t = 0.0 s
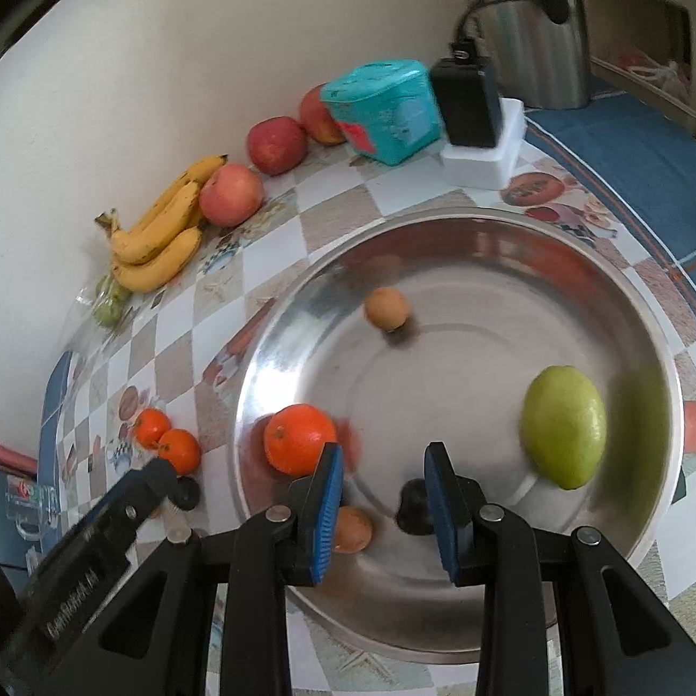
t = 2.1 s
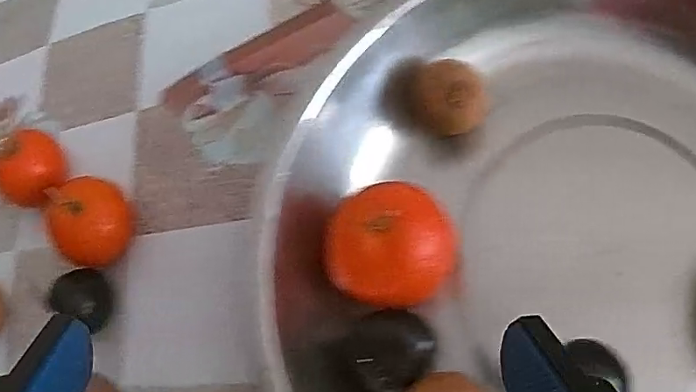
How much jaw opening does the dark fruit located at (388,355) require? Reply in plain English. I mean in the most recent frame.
Measured across, the dark fruit located at (388,355) comes to 2.7 cm.

